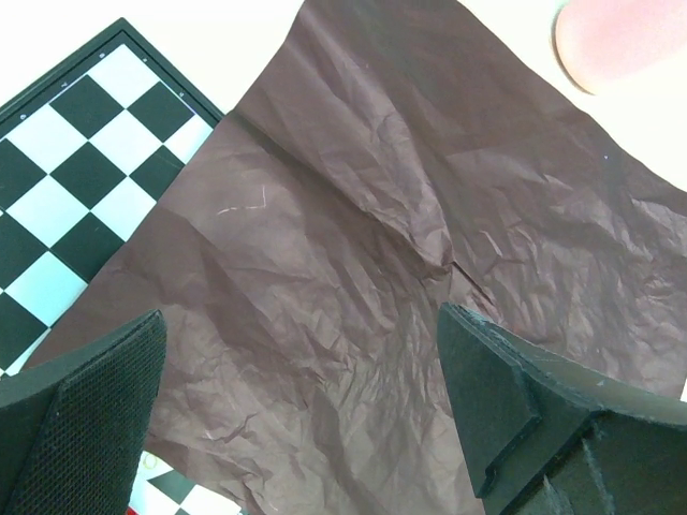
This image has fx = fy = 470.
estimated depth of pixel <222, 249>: 33.0 centimeters
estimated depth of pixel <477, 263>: 44.6 centimeters
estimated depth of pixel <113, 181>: 30.9 centimeters
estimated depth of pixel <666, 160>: 60.2 centimeters
